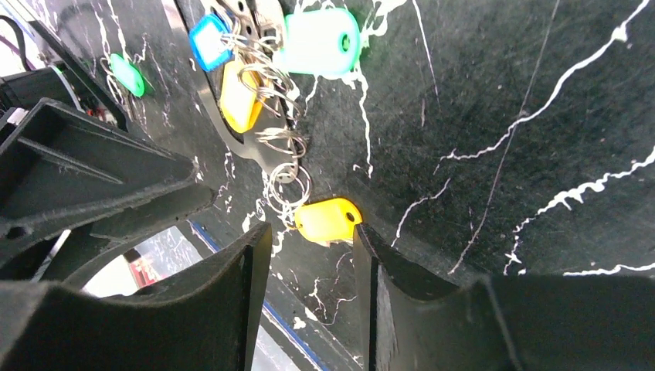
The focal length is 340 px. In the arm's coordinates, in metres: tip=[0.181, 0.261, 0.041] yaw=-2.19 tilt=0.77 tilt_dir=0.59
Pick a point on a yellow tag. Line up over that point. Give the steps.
Yellow tag: at (328, 218)
Where the gripper would land: (349, 199)
Gap right in the image ≈ -0.010 m
Gap up in the image ≈ -0.016 m
Image right, in the arm's axes = (cos(yaw), sin(yaw)) = (cos(-2.19), sin(-2.19)) = (-0.580, -0.814)
Image up, in the arm's axes = (-sin(yaw), cos(yaw)) = (0.814, -0.580)
Move = gap right * image right + gap up * image up = -0.010 * (-0.580, -0.814) + (-0.016) * (0.814, -0.580) = (-0.007, 0.017) m
Target = tip + move = (0.181, 0.261) + (-0.007, 0.017) = (0.174, 0.278) m
Distance to move = sqrt((-0.007)^2 + 0.017^2) = 0.018 m
Lined up before the move (within 0.02 m)? 0.018 < 0.02, so yes
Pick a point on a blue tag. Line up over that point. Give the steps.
Blue tag: at (212, 54)
Where the gripper would land: (349, 199)
Gap right in the image ≈ -0.083 m
Gap up in the image ≈ 0.058 m
Image right, in the arm's axes = (cos(yaw), sin(yaw)) = (cos(-2.19), sin(-2.19)) = (-0.580, -0.814)
Image up, in the arm's axes = (-sin(yaw), cos(yaw)) = (0.814, -0.580)
Move = gap right * image right + gap up * image up = -0.083 * (-0.580, -0.814) + 0.058 * (0.814, -0.580) = (0.095, 0.034) m
Target = tip + move = (0.181, 0.261) + (0.095, 0.034) = (0.276, 0.295) m
Distance to move = sqrt(0.095^2 + 0.034^2) = 0.101 m
Lined up before the move (within 0.02 m)? 0.101 >= 0.02, so no
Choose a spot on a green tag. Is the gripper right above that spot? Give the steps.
Green tag: at (128, 76)
Where the gripper would land: (349, 199)
Gap right in the image ≈ -0.226 m
Gap up in the image ≈ 0.016 m
Image right, in the arm's axes = (cos(yaw), sin(yaw)) = (cos(-2.19), sin(-2.19)) = (-0.580, -0.814)
Image up, in the arm's axes = (-sin(yaw), cos(yaw)) = (0.814, -0.580)
Move = gap right * image right + gap up * image up = -0.226 * (-0.580, -0.814) + 0.016 * (0.814, -0.580) = (0.144, 0.175) m
Target = tip + move = (0.181, 0.261) + (0.144, 0.175) = (0.325, 0.436) m
Distance to move = sqrt(0.144^2 + 0.175^2) = 0.227 m
Lined up (within 0.02 m)? 0.227 >= 0.02, so no
